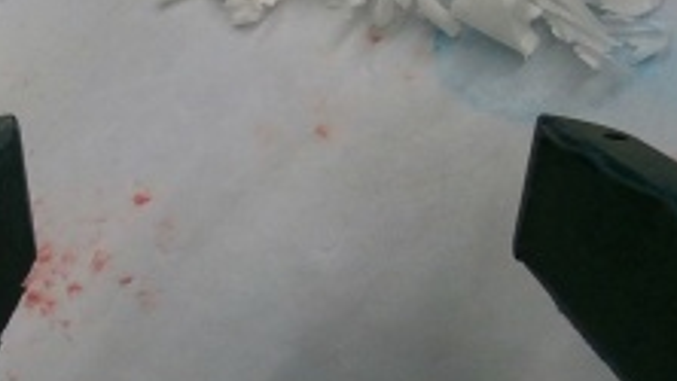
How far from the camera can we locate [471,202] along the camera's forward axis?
5.48 inches

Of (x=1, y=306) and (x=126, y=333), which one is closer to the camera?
(x=1, y=306)

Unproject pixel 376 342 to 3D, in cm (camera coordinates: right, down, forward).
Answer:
(0.7, 2.9, 12.7)

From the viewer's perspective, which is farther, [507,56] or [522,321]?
[507,56]

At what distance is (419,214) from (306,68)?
0.05m

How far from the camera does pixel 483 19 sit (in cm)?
16.0

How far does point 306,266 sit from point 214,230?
0.078 ft

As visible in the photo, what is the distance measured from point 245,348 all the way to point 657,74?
10.1cm

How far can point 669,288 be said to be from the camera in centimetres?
7.9

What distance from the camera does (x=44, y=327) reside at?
0.14m

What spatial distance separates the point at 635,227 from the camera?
83 mm

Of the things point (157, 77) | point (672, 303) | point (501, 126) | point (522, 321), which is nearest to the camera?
point (672, 303)

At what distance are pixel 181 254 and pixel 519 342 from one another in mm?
72

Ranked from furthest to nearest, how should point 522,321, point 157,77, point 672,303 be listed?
point 157,77, point 522,321, point 672,303

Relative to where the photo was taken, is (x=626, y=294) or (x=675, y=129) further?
(x=675, y=129)

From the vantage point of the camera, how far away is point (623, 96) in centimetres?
14.5

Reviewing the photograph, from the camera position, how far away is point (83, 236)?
15.2 centimetres

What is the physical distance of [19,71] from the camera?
7.39 inches

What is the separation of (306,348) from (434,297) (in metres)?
0.03

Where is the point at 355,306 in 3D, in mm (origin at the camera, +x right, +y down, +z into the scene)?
(3, 23, 132)

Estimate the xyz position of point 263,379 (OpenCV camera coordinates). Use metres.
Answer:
(-0.015, 0.037, 0.128)

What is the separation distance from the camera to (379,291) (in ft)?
0.44
